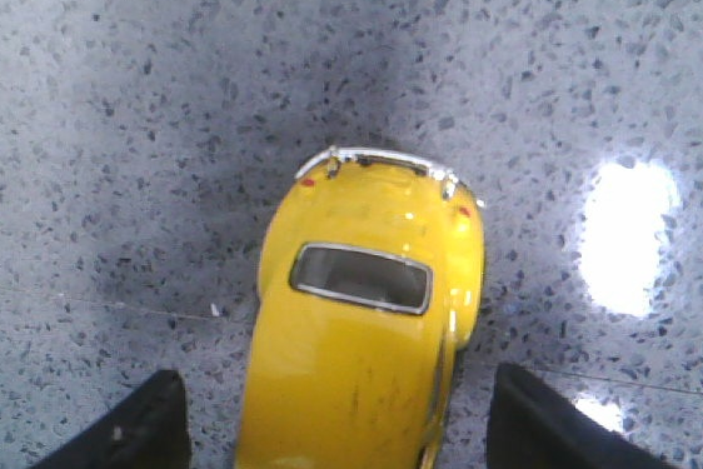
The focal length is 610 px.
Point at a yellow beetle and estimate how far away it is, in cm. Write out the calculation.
Pixel: (372, 265)
Endpoints: (251, 361), (447, 394)
Size in pixels = sqrt((447 - 251)**2 + (394 - 361)**2) = 199 px
Actual size ~ 3.5 cm
Depth = focal length * actual size / size in pixels = 610 * 3.5 / 199 = 10.7 cm
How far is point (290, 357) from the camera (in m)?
0.105
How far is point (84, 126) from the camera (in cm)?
15.0
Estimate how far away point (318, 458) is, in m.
0.107
